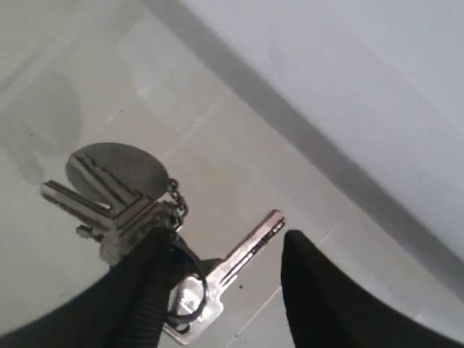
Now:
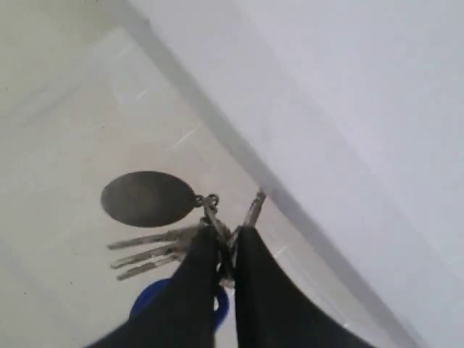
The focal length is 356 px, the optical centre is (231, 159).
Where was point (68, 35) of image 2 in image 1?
[109, 26]
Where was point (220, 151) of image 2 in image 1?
[267, 131]
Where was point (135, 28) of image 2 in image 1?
[172, 12]
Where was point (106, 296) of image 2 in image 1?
hidden
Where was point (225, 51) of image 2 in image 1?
[266, 25]
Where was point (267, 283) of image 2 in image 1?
on the gripper
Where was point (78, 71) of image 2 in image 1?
[120, 60]
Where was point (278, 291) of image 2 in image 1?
on the gripper
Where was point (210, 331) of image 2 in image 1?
on the gripper
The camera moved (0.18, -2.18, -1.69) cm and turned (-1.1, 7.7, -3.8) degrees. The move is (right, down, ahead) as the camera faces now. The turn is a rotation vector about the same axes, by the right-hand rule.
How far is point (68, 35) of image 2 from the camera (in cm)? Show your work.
Match in image 1: (109, 26)
Lens distortion: small
Corrected for the turn = (109, 26) rotated by (1.1, -7.7, 3.8) degrees = (62, 0)
Parallax in y = 0 − 35 = -35 px
Pixels from centre = 0 − 159 = -159 px
Depth = (focal length × move down − pixels from centre × move ahead) / parallax = (356 × (-2.18) − (-159) × (-1.69)) / (-35) = (-776.08 − 268.71) / (-35) = -1044.79 / (-35) = 29.9 cm
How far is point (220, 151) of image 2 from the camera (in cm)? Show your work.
Match in image 1: (267, 131)
Lens distortion: small
Corrected for the turn = (267, 131) rotated by (1.1, -7.7, 3.8) degrees = (221, 125)
Parallax in y = 125 − 151 = -26 px
Pixels from centre = 125 − 159 = -34 px
Depth = (focal length × move down − pixels from centre × move ahead) / parallax = (356 × (-2.18) − (-34) × (-1.69)) / (-26) = (-776.08 − 57.46) / (-26) = -833.54 / (-26) = 32.1 cm
